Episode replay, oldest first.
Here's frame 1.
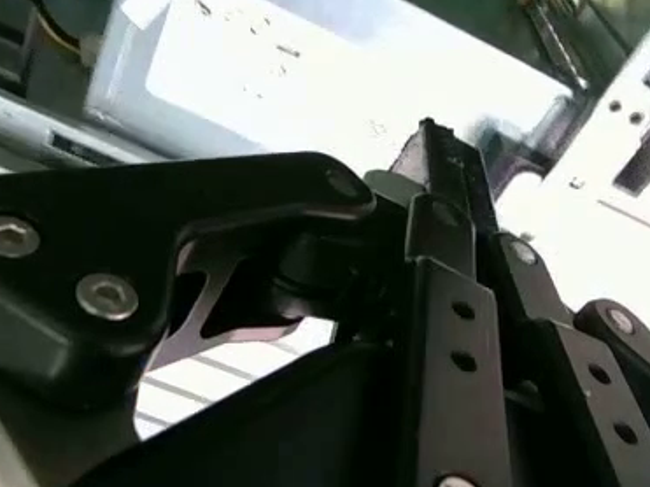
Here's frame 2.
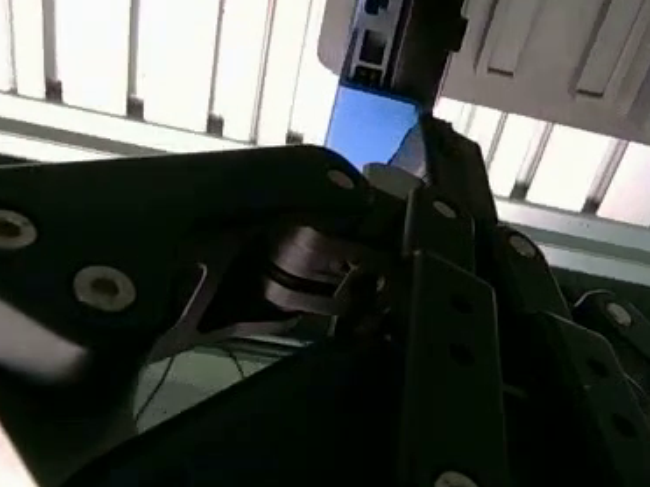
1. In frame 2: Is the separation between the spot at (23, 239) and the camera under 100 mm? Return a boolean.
True
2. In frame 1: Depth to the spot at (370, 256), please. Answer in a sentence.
The estimated depth of the spot at (370, 256) from the camera is 111 mm.
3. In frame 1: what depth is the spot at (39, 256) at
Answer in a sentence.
The spot at (39, 256) sits 78 mm from the camera.
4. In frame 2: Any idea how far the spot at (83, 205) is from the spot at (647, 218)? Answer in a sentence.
The direct distance between the spot at (83, 205) and the spot at (647, 218) works out to 331 mm.
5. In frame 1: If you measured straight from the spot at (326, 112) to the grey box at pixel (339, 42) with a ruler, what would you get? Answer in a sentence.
The grey box at pixel (339, 42) lies at a distance from the spot at (326, 112) of about 23 mm.
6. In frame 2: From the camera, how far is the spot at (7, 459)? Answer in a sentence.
From the lens, the spot at (7, 459) is about 72 mm away.
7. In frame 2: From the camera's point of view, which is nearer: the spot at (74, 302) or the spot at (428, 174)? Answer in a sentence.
For the spot at (74, 302) versus the spot at (428, 174), closer to the camera is the spot at (74, 302).
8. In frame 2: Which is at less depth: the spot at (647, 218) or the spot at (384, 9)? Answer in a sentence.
Of the spot at (647, 218) and the spot at (384, 9), nearest the camera position is the spot at (384, 9).
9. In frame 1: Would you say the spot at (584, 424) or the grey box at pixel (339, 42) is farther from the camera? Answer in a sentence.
Of the spot at (584, 424) and the grey box at pixel (339, 42), the more remote from the camera is the grey box at pixel (339, 42).
